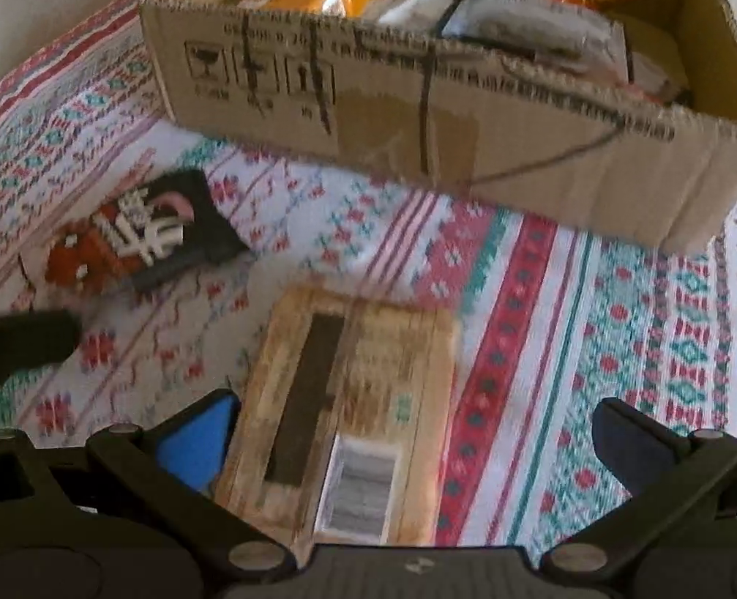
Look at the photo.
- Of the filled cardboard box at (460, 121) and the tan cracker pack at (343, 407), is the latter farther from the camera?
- no
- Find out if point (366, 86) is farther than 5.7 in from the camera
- yes
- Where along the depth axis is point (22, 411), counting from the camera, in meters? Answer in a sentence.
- Looking through the camera, point (22, 411) is about 0.159 m away.
